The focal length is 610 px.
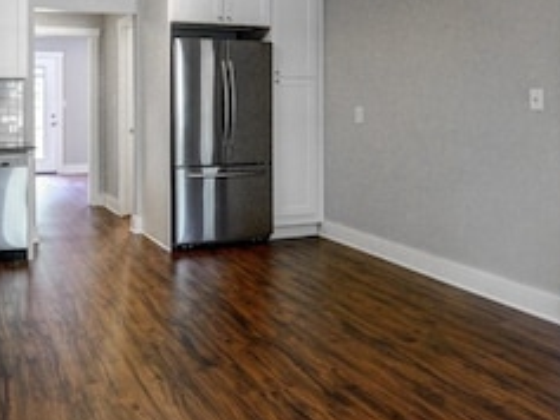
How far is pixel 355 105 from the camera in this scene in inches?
197

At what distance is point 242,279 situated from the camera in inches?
164

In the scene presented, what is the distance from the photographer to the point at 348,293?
13.1 ft

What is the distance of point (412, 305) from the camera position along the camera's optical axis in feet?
12.6

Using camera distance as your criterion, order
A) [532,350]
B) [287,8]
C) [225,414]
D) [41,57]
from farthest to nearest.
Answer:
[41,57] > [287,8] > [532,350] > [225,414]

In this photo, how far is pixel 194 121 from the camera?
464 cm

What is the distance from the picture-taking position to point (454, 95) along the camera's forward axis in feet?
13.5

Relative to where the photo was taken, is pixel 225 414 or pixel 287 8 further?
pixel 287 8

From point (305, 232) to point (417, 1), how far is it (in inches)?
84.5

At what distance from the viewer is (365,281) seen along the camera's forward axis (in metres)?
4.25

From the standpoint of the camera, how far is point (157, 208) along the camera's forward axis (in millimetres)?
4950

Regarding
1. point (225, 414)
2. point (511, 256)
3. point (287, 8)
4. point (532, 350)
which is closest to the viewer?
point (225, 414)

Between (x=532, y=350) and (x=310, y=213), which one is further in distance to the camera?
(x=310, y=213)

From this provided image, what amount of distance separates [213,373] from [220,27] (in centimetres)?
296

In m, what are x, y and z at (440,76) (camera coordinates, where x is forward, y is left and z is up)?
(4.21, -1.03, 0.92)

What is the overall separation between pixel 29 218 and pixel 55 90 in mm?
4991

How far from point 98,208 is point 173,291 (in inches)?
117

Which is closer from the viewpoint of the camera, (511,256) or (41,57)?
(511,256)

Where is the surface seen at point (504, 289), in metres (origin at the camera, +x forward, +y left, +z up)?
(3.97, -1.25, -0.41)

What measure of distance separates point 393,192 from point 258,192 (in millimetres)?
1033

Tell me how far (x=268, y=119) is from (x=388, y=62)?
1028mm

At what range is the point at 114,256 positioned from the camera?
180 inches

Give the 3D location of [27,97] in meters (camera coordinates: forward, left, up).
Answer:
(4.62, 2.06, 0.90)
